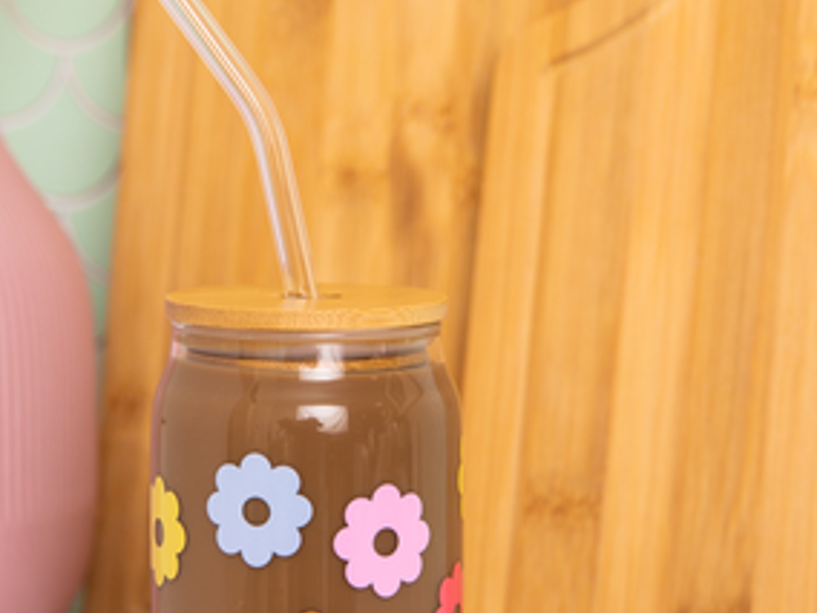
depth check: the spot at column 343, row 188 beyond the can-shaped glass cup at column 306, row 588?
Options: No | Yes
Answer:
Yes
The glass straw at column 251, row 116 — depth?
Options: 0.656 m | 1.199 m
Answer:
0.656 m
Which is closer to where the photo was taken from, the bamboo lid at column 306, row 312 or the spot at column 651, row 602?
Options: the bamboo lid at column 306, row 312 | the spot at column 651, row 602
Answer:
the bamboo lid at column 306, row 312
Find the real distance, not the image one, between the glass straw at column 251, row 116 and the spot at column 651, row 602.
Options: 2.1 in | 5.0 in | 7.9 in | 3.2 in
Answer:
7.9 in
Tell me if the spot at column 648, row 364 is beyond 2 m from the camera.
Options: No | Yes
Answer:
No
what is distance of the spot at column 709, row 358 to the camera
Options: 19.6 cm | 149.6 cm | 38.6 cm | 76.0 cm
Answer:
76.0 cm
